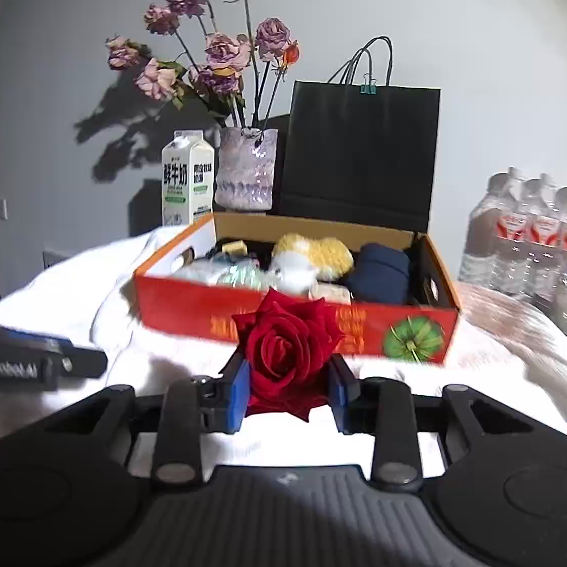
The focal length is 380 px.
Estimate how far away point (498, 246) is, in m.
0.596
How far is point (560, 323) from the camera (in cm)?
35.1
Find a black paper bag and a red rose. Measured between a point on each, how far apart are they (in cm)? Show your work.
Black paper bag: at (362, 147), depth ≈ 56.6 cm
Red rose: at (288, 339), depth ≈ 13.1 cm
Offset in the image plane ≈ 25.0 cm
Depth offset = 56.6 - 13.1 = 43.5 cm
Straight-line distance = sqrt(offset in the image plane^2 + depth offset^2) = sqrt(25.0^2 + 43.5^2) = 50.2 cm
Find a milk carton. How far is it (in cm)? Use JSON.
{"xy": [187, 158], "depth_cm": 61.9}
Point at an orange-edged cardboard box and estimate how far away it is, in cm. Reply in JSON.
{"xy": [415, 332], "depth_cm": 33.1}
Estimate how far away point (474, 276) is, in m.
0.644
